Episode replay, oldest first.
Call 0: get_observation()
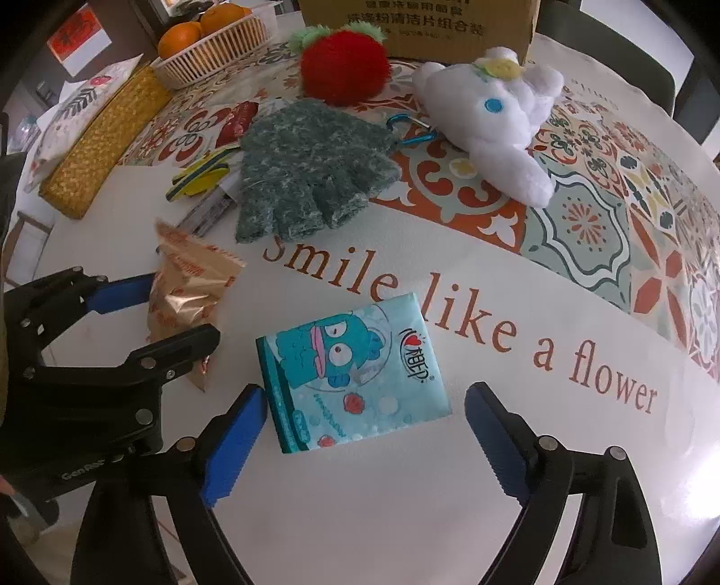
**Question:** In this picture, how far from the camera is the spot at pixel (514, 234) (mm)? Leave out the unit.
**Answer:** 139

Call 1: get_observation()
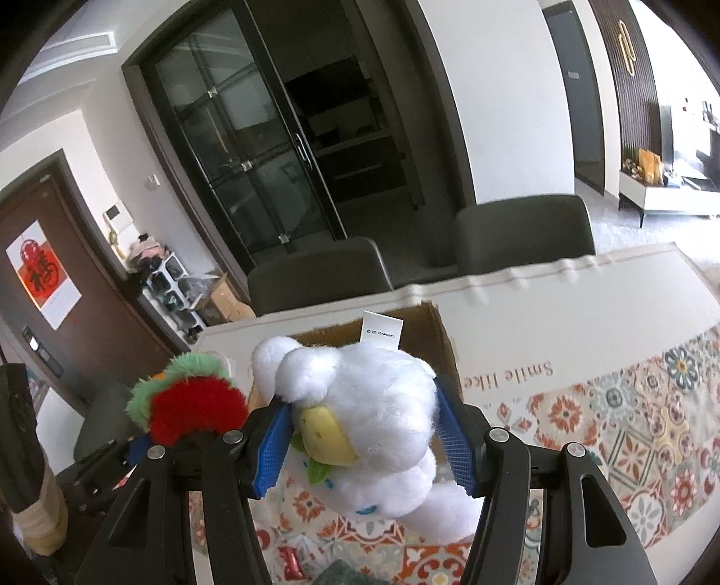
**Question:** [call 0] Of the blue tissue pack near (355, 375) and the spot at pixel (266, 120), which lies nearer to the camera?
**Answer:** blue tissue pack near (355, 375)

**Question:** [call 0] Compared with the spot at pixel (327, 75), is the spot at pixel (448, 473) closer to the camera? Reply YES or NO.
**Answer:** YES

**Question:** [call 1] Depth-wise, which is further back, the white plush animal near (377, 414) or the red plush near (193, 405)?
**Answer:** red plush

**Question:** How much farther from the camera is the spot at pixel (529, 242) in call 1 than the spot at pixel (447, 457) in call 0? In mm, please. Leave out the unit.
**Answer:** 424

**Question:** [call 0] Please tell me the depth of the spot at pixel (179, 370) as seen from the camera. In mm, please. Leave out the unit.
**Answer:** 104

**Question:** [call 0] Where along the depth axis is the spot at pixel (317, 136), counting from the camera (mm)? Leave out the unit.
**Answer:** 149

